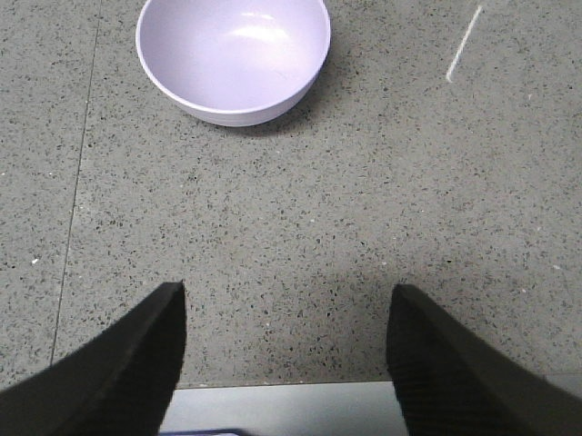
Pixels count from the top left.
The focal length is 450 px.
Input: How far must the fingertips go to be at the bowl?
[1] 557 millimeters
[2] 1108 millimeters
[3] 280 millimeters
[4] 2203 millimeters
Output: 3
